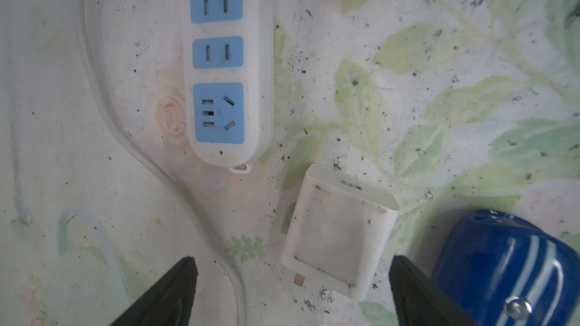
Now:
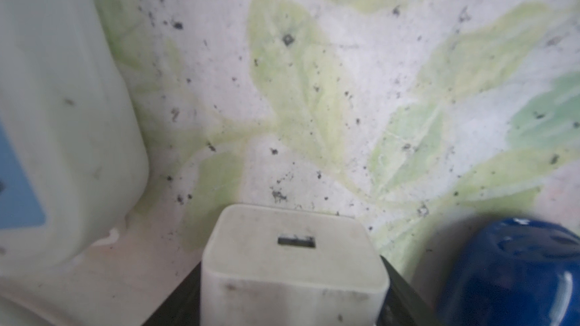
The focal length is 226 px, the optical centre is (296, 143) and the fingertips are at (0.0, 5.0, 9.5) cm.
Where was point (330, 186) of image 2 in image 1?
[368, 166]
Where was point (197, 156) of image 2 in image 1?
[297, 135]
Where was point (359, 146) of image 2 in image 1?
[388, 144]
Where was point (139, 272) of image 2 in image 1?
[250, 198]
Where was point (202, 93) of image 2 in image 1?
[307, 103]
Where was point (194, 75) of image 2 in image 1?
[305, 94]
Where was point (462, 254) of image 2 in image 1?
[454, 229]
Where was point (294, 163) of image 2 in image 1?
[348, 148]
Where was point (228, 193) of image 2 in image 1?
[309, 159]
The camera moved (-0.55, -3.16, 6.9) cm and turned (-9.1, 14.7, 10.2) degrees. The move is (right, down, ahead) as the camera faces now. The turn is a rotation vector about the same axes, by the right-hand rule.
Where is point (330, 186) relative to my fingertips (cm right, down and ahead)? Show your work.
Match in image 1: (368, 166)
Lens distortion: small
Without the rotation = (368, 166) rotated by (9.1, -14.7, -10.2) degrees = (308, 122)
Shift in y = 122 - 186 = -64 px
Pixels from centre = 122 - 143 = -21 px
Depth = (focal length * move down - pixels from centre * move ahead) / shift = (226 * (-3.16) - (-21) * 6.9) / (-64) = (-714.16 - (-144.9)) / (-64) = -569.26 / (-64) = 8.9 cm
Right of the camera = (x - centre x) * depth / focal length = (330 - 296) * 8.9 / 226 = 1.3 cm
Down from the camera = (y - centre y) * depth / focal length = (186 - 143) * 8.9 / 226 = 1.7 cm
From the fingertips = (right, down, depth) - fingertips = (1.3, 1.7, 8.9) - (0.0, 5.0, 9.5) = (1.3, -3.3, -0.6) cm
Between the fingers? no
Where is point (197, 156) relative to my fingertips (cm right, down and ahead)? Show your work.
Match in image 1: (297, 135)
Lens distortion: small
Without the rotation = (297, 135) rotated by (9.1, -14.7, -10.2) degrees = (233, 103)
Shift in y = 103 - 156 = -53 px
Pixels from centre = 103 - 143 = -40 px
Depth = (focal length * move down - pixels from centre * move ahead) / shift = (226 * (-3.16) - (-40) * 6.9) / (-53) = (-714.16 - (-276)) / (-53) = -438.16 / (-53) = 8.3 cm
Right of the camera = (x - centre x) * depth / focal length = (197 - 296) * 8.3 / 226 = -3.6 cm
Down from the camera = (y - centre y) * depth / focal length = (156 - 143) * 8.3 / 226 = 0.5 cm
From the fingertips = (right, down, depth) - fingertips = (-3.6, 0.5, 8.3) - (0.0, 5.0, 9.5) = (-3.6, -4.5, -1.2) cm
Between the fingers? no
